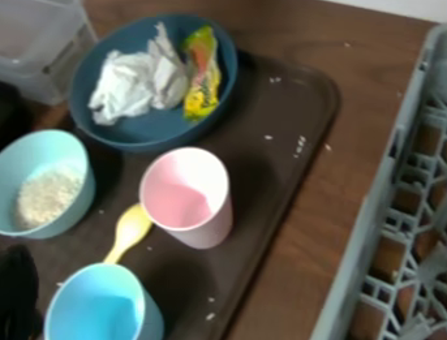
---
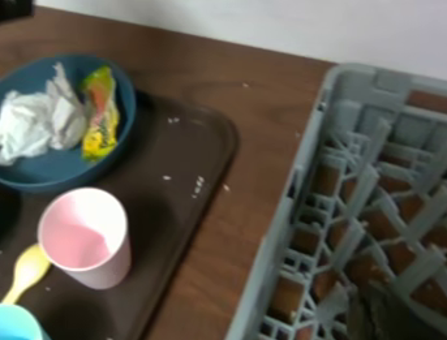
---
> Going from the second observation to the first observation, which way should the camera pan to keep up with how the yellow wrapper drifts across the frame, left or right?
Right.
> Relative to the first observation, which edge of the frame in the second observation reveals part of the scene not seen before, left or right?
Right.
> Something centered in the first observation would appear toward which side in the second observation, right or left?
Left.
